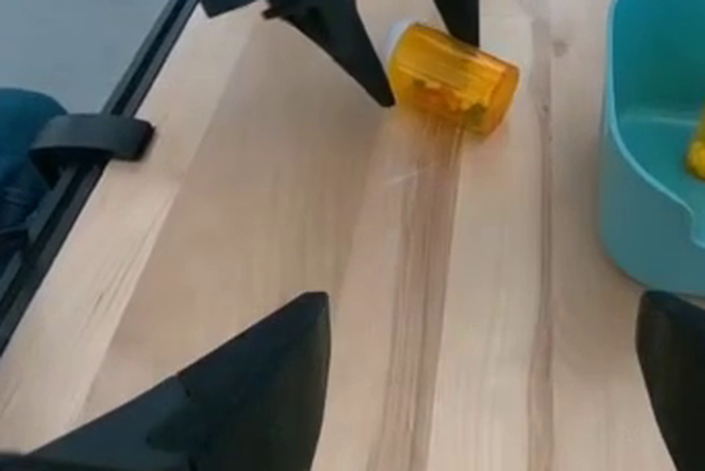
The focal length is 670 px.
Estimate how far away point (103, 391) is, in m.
0.269
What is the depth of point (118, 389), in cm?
26.9
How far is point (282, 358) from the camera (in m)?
0.080
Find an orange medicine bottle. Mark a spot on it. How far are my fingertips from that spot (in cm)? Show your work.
Where the fingertips would meet: pixel (482, 316), depth ≈ 10.9 cm
Orange medicine bottle: pixel (453, 83), depth ≈ 34.7 cm
Forward = object depth − fingertip depth = 34.7 − 10.9 = 23.8 cm
Right of the fingertips ≈ 0.8 cm
Down from the fingertips ≈ -8.1 cm
Distance = √(forward² + right² + down²) = √(23.8² + 0.8² + (-8.1)²) = 25.2 cm
